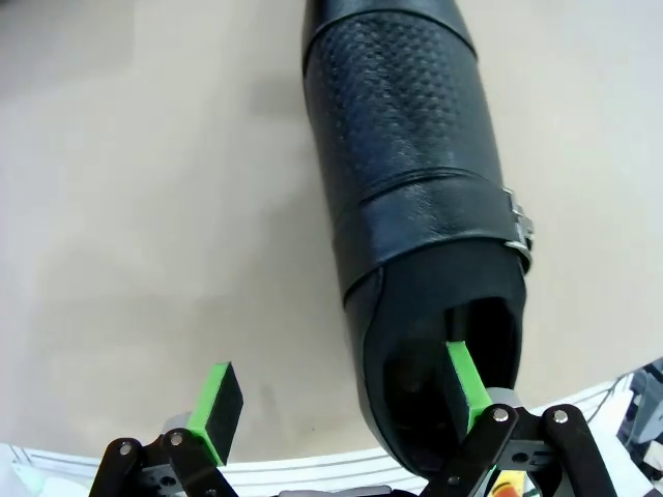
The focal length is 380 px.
1. Could you figure out which of the spot at pixel column 240, row 434 and the spot at pixel column 434, row 214 is farther away?
The spot at pixel column 240, row 434.
2. Could you figure out which of the spot at pixel column 89, row 323 and the small metal buckle at column 521, row 230 is farther away?
The spot at pixel column 89, row 323.
3. Could you figure out which of the spot at pixel column 70, row 483 and the spot at pixel column 64, row 129 is farther away?
The spot at pixel column 70, row 483.
4. Could you figure out which of the spot at pixel column 421, row 266 and the spot at pixel column 210, row 16 is farther away?
The spot at pixel column 210, row 16.
5. How far apart, point to point, are the spot at pixel column 210, row 16 and the small metal buckle at column 521, row 230?
About 17.1 cm.
